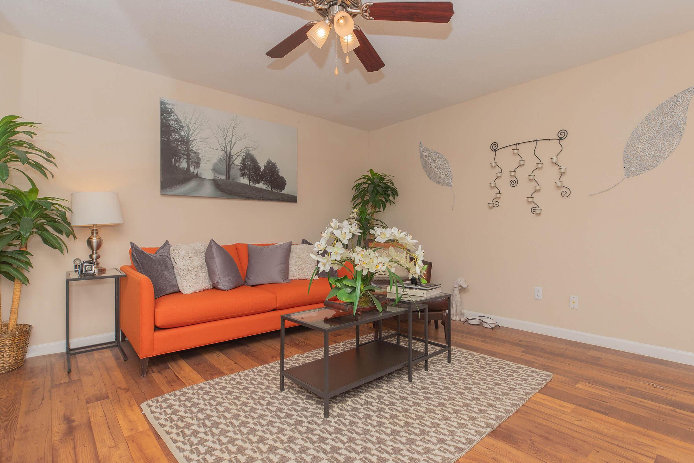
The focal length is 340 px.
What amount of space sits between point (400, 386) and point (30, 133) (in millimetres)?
3363

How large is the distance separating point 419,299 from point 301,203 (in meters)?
2.49

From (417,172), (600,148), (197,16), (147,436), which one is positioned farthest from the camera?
(417,172)

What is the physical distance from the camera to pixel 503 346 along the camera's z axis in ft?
10.0

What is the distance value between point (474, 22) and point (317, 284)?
8.80 ft

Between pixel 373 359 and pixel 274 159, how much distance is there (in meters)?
2.88

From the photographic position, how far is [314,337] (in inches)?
129

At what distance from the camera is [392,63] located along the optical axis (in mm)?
3156

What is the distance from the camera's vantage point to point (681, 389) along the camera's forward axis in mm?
2215

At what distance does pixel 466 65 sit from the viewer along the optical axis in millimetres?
3199

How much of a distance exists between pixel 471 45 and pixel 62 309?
4.17 m

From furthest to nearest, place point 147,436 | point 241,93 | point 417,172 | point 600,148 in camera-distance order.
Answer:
point 417,172 → point 241,93 → point 600,148 → point 147,436

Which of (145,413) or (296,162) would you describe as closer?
(145,413)

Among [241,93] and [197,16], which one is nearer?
[197,16]

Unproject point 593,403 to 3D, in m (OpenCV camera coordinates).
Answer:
(1.48, 1.03, 2.02)

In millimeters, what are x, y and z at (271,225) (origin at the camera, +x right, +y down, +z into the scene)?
(-959, -72, 4293)

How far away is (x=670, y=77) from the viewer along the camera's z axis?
9.06 ft

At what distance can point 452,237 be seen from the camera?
4254mm

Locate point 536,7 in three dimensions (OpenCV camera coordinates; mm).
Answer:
(1332, -1570, 2369)

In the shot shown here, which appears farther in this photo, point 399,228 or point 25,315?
point 399,228

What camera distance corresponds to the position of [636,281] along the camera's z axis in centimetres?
290

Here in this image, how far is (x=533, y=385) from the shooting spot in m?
2.24

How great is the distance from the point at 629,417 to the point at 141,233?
4.01 m
